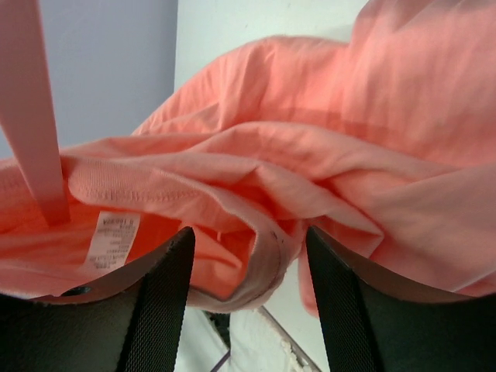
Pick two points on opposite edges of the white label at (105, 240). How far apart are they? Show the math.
True size ≈ 2.0 cm
Opposite edges: (92, 236), (130, 248)
Size in the image = sqrt((130 - 92)^2 + (248 - 236)^2) = 40 px
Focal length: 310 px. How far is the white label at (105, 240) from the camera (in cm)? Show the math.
Depth = focal length * true size / size in the image = 310 * 2.0 / 40 = 15.5 cm
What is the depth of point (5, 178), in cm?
14.1
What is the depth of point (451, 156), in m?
0.13
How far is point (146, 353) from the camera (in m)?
0.09
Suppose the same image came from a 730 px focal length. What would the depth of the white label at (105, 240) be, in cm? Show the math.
Depth = focal length * true size / size in the image = 730 * 2.0 / 40 = 36.5 cm
